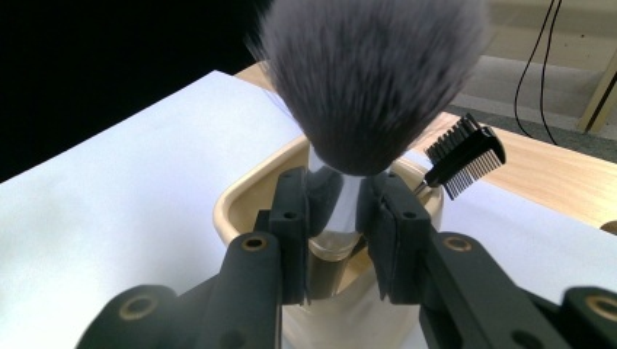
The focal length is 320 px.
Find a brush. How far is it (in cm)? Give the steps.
Location: (466, 154)
Edges: (418, 186), (494, 132)
Size in the image = sqrt((494 - 418)^2 + (186 - 132)^2) = 93 px
Physical size ≈ 3.0 cm
Distance from the camera = focal length * physical size / size in the image = 320 * 3.0 / 93 = 10.3 cm
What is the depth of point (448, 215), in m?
0.243
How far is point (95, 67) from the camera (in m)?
0.705
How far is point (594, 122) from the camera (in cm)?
115.2
